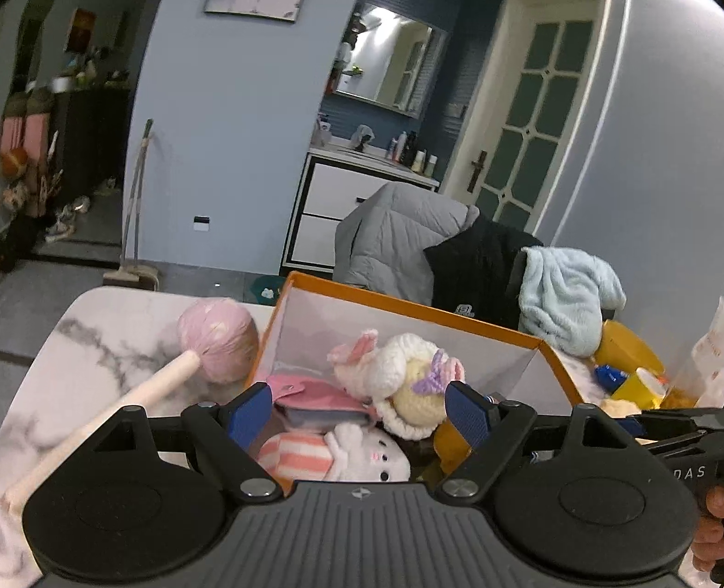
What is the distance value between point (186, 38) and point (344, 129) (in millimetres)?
1182

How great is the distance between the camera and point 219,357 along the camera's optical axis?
0.28 meters

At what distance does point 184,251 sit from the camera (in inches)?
65.09

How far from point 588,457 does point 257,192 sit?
5.724 feet

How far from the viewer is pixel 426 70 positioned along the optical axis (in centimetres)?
208.9

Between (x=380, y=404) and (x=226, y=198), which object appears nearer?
(x=380, y=404)

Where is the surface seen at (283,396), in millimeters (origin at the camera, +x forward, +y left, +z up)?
(261, 62, -81)

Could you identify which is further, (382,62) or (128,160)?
(382,62)

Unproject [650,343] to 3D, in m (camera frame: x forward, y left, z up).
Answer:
(0.708, -0.813, -0.130)

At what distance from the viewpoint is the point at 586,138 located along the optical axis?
965 mm

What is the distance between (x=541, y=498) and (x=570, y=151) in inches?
53.74

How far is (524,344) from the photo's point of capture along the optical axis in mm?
358

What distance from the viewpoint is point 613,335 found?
64.7cm

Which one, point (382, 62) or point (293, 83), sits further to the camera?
point (382, 62)

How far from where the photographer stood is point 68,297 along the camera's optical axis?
123.8cm

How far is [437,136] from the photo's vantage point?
6.413 feet

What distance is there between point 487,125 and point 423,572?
199.2cm
